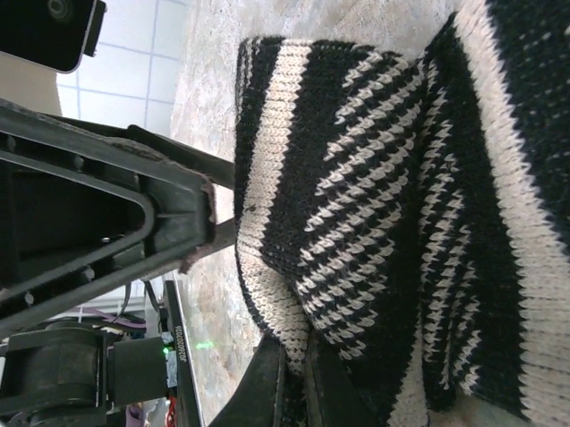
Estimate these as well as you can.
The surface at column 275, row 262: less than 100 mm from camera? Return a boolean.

True

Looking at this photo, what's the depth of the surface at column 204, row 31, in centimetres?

32.6 cm from the camera.

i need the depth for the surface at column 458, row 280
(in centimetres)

About 7.7 cm from the camera.

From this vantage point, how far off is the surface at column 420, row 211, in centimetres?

About 8.0 cm from the camera.

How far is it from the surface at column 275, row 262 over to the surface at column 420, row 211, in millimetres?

Best guess: 35 mm.

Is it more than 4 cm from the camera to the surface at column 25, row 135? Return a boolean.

True

